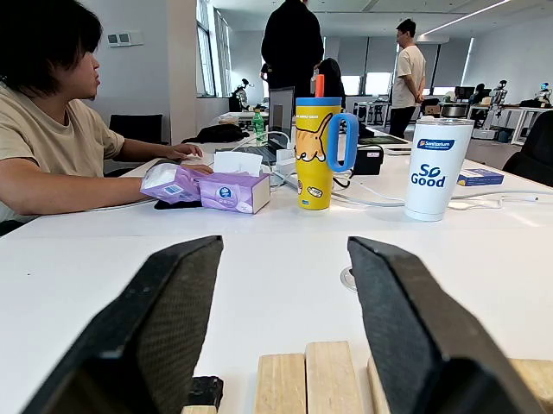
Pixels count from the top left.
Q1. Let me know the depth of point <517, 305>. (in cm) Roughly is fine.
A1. 28 centimeters

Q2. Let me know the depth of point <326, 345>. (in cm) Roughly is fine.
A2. 21 centimeters

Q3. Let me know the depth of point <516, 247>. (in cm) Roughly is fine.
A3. 38 centimeters

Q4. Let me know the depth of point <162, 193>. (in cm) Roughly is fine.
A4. 51 centimeters

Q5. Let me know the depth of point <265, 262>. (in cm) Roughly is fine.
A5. 36 centimeters

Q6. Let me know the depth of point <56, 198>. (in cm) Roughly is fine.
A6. 50 centimeters

